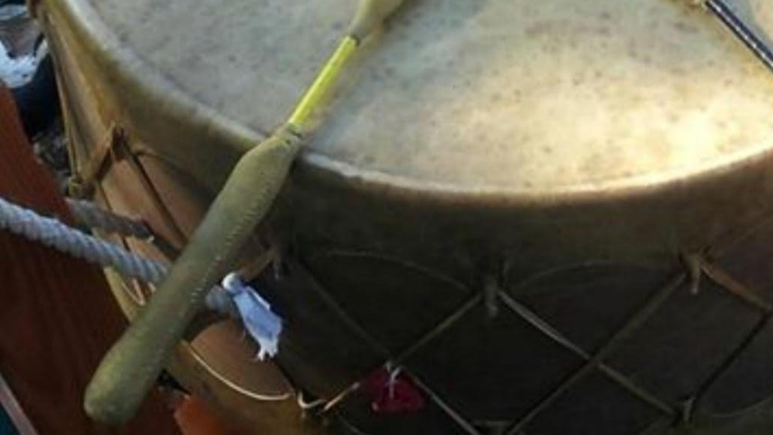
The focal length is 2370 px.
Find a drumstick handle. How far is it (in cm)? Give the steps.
Location: (191, 280)
Endpoints: (94, 419), (292, 129)
Apparent span = sqrt((292 - 94)**2 + (419 - 129)**2) = 351 px
Physical span ~ 19.8 cm
Depth = focal length * physical span / apparent span = 2370 * 19.8 / 351 = 133.7 cm
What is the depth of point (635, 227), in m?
1.407
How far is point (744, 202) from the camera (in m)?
1.424
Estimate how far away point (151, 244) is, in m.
1.600
